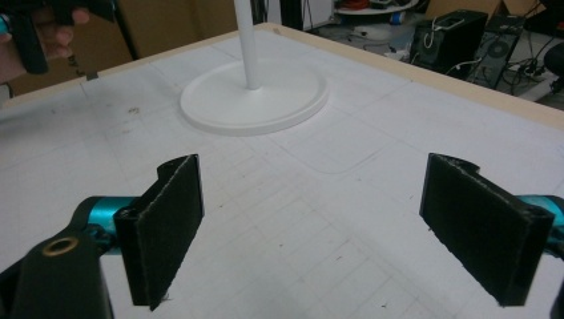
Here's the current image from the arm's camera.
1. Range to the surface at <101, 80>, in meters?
Approximately 0.510 m.
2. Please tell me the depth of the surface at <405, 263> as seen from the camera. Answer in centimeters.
That's 19.8 cm.
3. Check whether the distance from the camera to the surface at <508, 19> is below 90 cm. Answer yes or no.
No
